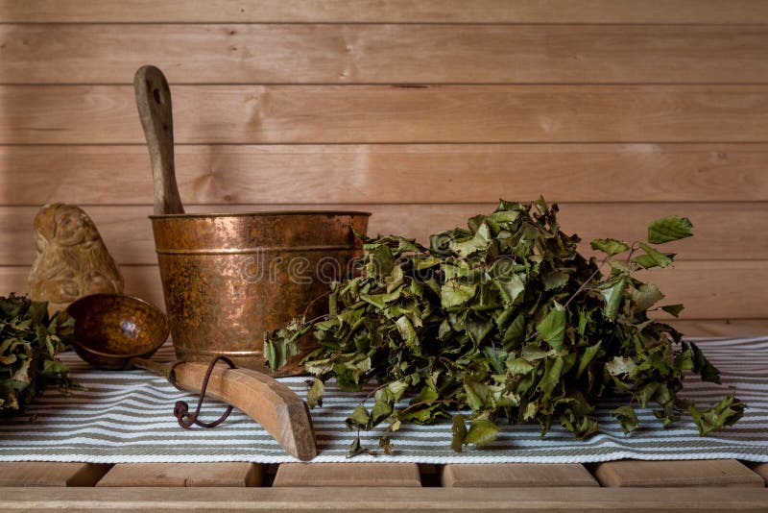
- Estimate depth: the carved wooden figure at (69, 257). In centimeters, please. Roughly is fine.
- 116 centimeters.
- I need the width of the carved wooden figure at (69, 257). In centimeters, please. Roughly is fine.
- 12 centimeters.
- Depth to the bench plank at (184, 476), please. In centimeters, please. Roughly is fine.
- 73 centimeters.
